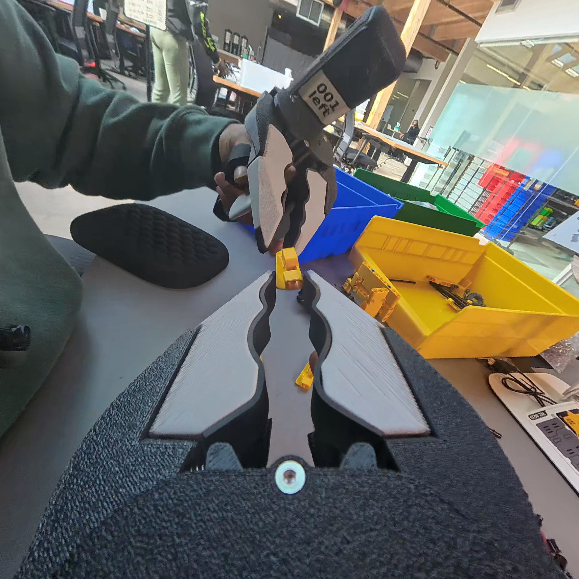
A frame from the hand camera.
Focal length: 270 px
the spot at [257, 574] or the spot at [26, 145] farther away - The spot at [26, 145].
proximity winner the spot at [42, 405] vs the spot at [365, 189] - The spot at [42, 405].
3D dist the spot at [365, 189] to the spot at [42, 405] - 61.4 cm.
